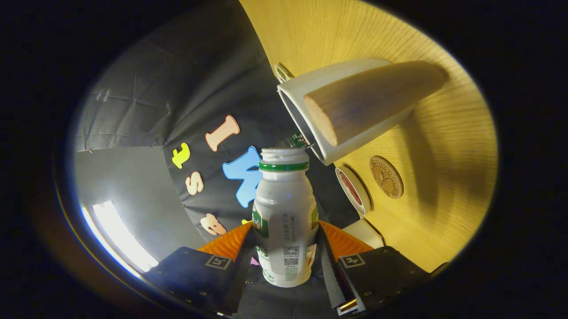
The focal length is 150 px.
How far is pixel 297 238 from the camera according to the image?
96 mm

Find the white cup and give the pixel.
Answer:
(355, 115)

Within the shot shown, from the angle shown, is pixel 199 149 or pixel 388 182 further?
pixel 199 149

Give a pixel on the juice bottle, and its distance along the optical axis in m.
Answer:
[285,221], 0.095 m

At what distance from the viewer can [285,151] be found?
9.7 cm

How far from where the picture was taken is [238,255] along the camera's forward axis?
0.07m

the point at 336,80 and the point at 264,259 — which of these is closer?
the point at 336,80

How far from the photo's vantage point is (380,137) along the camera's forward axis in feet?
0.56

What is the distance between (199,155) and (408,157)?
93.8cm

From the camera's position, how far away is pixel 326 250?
0.08 metres

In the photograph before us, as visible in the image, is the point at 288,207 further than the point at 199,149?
No

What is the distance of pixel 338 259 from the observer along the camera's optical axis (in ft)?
0.21

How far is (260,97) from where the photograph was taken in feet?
2.25

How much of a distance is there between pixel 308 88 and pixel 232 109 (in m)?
0.77

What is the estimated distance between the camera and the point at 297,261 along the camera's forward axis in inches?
3.87

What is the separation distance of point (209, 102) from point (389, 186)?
910 mm

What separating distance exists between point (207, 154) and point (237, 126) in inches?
10.58

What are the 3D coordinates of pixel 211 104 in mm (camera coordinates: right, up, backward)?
(-448, 402, -681)

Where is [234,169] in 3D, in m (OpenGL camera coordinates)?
(-0.302, -0.023, -0.755)
